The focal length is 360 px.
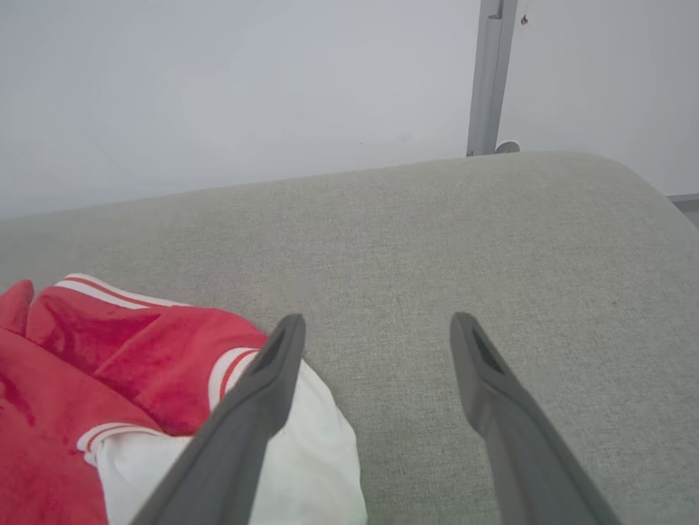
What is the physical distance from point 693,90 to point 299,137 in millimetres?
696

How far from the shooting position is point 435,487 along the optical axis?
18.4 centimetres

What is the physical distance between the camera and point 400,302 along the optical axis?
10.38 inches

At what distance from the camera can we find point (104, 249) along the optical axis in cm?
35.0

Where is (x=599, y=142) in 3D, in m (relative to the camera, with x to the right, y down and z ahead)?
(0.468, -0.224, 0.642)

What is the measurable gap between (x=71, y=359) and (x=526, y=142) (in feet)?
2.28

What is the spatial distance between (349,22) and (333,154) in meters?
0.18

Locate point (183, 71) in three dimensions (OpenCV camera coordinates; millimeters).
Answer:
(-217, -250, 478)

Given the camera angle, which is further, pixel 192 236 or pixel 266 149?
pixel 266 149

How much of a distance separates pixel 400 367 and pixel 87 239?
0.34 metres

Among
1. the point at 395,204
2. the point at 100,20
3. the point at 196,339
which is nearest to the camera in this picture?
the point at 196,339

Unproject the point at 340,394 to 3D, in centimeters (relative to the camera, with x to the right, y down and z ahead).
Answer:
(-0.5, 8.0, 22.1)

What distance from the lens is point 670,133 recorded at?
0.64 m

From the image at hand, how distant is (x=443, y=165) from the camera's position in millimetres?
408

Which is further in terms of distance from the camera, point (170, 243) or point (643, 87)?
point (643, 87)

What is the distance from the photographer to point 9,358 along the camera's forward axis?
0.687 feet

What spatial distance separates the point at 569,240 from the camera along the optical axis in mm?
293

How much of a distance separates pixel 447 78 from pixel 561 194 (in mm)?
267

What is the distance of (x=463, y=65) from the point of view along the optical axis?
0.50 metres

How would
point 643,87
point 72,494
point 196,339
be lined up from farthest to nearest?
point 643,87 → point 196,339 → point 72,494

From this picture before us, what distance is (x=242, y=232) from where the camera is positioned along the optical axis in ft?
1.13

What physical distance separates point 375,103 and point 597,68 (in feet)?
1.23

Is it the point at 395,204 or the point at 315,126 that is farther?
the point at 315,126
